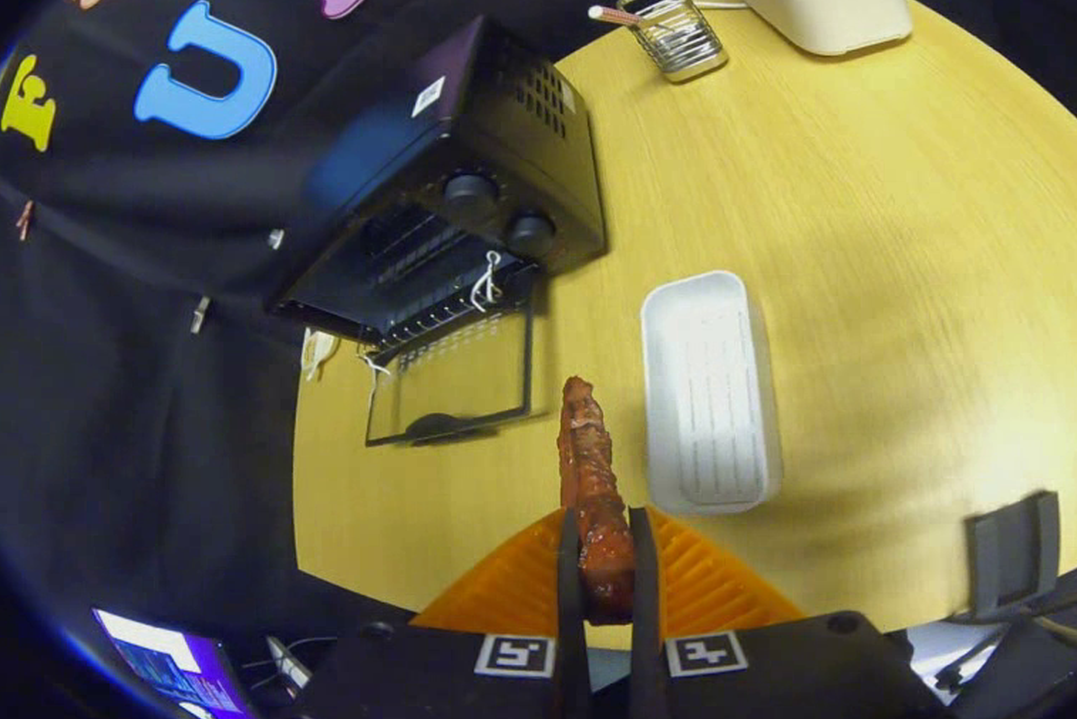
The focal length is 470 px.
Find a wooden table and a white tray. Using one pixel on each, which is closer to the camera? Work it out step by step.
Wooden table: at (929, 265), depth ≈ 25.2 cm
White tray: at (709, 393), depth ≈ 28.6 cm
Comparison: 25.2 < 28.6
Closer: wooden table
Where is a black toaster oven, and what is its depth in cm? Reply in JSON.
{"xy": [453, 187], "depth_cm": 28.5}
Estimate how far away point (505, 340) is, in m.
0.446
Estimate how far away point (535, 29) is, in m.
0.616
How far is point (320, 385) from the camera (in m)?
0.714
